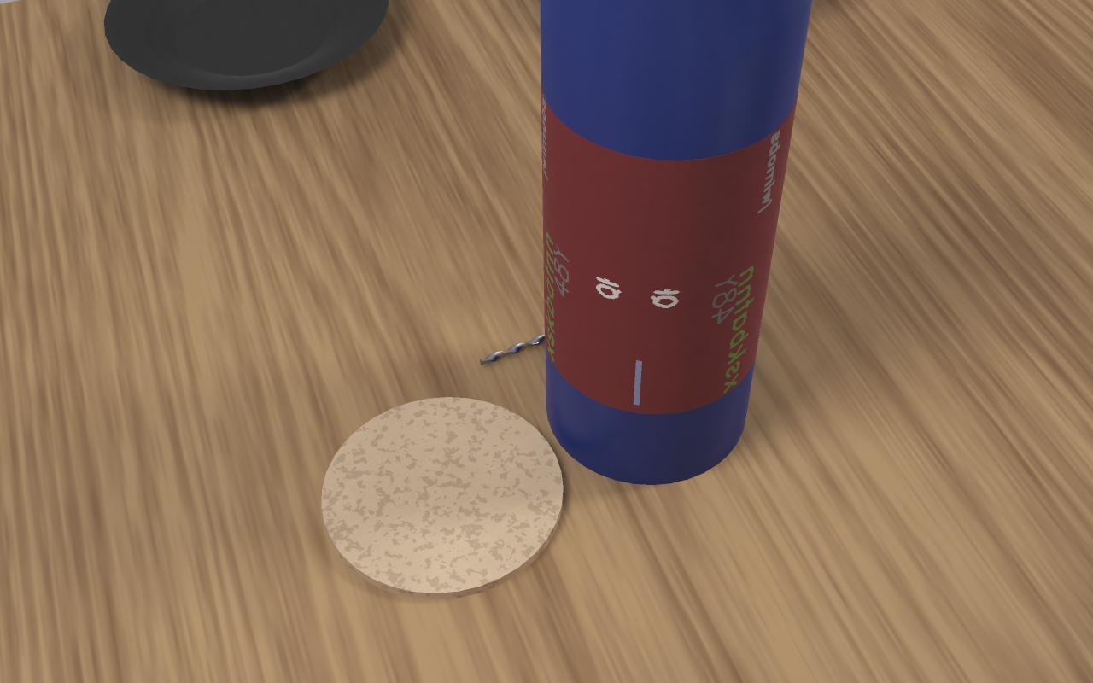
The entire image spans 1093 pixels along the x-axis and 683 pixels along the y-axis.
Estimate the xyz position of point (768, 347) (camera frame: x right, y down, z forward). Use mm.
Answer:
(88, 2, 521)

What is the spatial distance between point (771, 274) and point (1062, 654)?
192 mm

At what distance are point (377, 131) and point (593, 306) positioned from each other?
236 millimetres

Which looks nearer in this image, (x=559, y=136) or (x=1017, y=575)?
(x=559, y=136)

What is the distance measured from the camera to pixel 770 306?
0.536 meters

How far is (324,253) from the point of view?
0.560 metres

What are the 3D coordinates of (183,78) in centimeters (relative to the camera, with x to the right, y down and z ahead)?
(-17.1, -12.4, 62.0)

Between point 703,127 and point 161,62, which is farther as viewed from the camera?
point 161,62

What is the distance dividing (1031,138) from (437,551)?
34.6cm

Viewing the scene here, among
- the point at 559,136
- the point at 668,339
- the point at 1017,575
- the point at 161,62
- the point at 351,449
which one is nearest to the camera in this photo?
the point at 559,136

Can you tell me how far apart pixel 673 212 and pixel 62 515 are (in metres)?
0.248

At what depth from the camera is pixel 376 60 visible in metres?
0.655

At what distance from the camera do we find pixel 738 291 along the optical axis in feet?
1.359

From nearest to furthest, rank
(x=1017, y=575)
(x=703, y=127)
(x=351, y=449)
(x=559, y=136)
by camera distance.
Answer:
(x=703, y=127) < (x=559, y=136) < (x=1017, y=575) < (x=351, y=449)

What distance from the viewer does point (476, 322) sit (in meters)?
0.531

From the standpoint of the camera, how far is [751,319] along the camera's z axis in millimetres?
433

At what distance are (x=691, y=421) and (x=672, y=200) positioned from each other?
0.337 feet

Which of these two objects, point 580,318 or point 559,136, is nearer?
point 559,136

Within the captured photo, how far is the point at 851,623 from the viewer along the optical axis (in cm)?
43.6

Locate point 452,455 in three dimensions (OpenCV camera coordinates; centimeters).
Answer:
(-3.4, 4.2, 48.0)

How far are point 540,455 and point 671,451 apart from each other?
50mm

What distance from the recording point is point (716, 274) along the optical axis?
0.402m

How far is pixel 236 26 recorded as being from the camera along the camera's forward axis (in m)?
0.669
